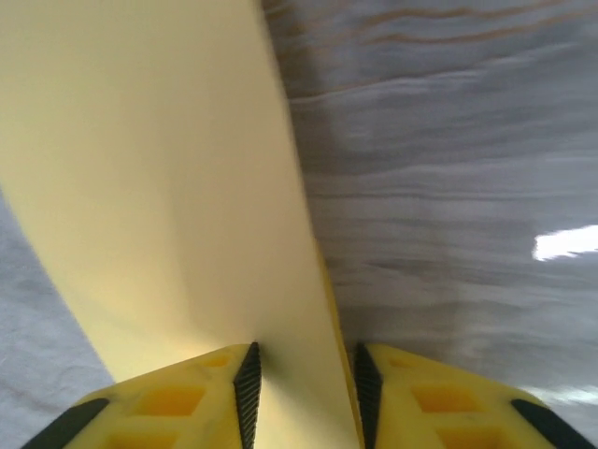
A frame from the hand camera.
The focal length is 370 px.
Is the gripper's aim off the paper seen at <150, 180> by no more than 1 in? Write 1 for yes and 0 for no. 0
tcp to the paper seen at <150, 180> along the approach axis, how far Approx. 1.3 cm
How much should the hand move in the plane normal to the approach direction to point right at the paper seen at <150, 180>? Left 3.8 cm; up 4.4 cm
